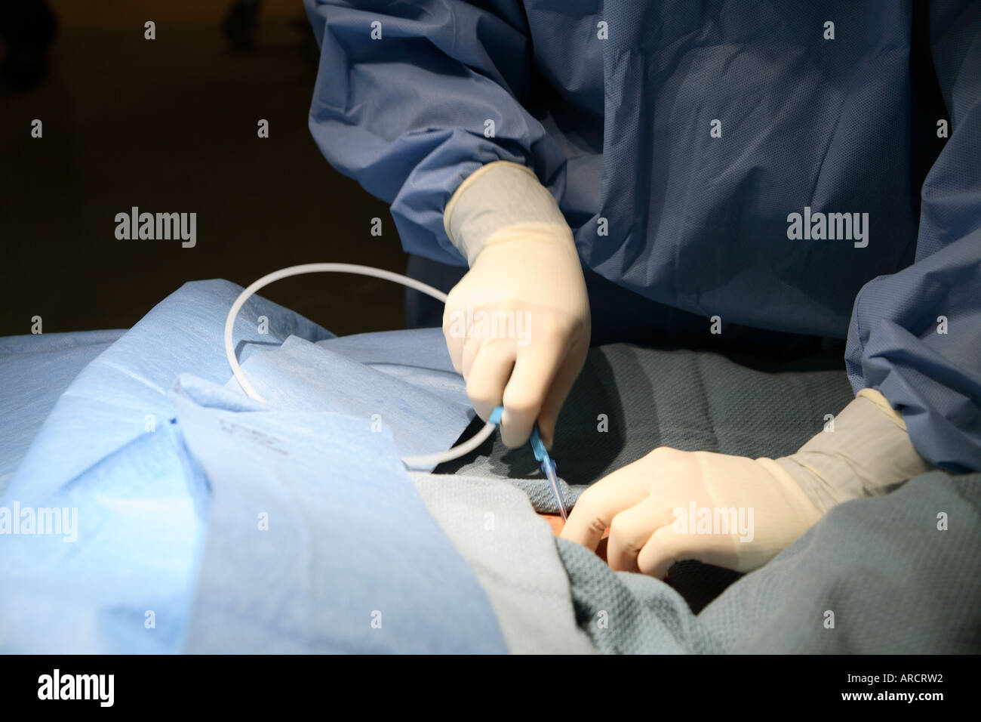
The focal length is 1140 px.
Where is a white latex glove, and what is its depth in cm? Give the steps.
Position in the image: (742, 495)
Edges: (562, 536), (912, 448)
Size in pixels = √((912 - 562)² + (536 - 448)²) = 361 px
Actual size ≈ 23.0 cm
Distance from the camera = focal length · actual size / size in pixels = 1140 · 23.0 / 361 = 72.6 cm
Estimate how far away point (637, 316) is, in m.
1.00
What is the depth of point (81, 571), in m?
0.60
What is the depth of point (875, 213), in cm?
85.1
